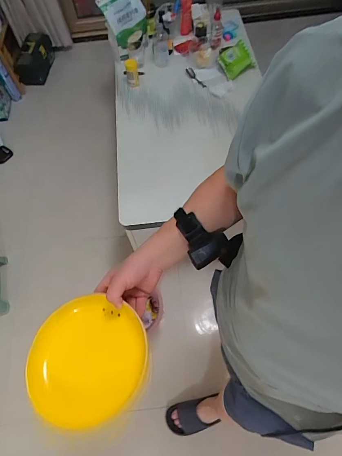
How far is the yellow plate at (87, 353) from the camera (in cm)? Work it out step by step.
Endpoints: (88, 294), (88, 430)
True size ≈ 21.8 cm
Size in the image = 430 − 294 = 136 px
Focal length ≈ 310 px
Distance = focal length × true size ÷ size in the image = 310 × 21.8 ÷ 136 = 49.7 cm
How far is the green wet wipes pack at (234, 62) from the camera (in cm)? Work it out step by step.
Endpoints: (221, 68), (249, 52)
True size ≈ 13.0 cm
Size in the image = √((249 − 221)² + (68 − 52)²) = 32 px
Distance = focal length × true size ÷ size in the image = 310 × 13.0 ÷ 32 = 125.9 cm
